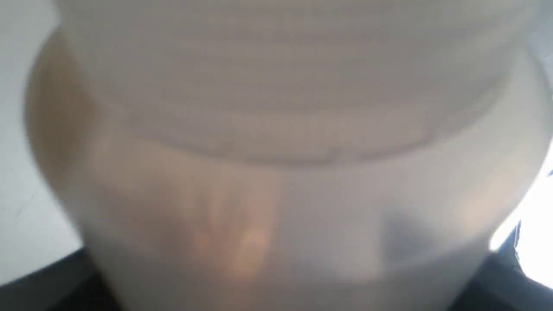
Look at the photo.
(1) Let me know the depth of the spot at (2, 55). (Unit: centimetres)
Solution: Around 23.4 cm
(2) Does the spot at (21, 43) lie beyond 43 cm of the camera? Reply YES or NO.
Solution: NO
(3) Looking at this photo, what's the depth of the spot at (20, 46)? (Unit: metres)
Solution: Around 0.245 m
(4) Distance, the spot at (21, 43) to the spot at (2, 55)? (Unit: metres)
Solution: Around 0.016 m
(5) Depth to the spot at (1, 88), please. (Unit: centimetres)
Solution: Around 23.7 cm
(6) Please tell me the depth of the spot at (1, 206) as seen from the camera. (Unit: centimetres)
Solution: Around 24.5 cm
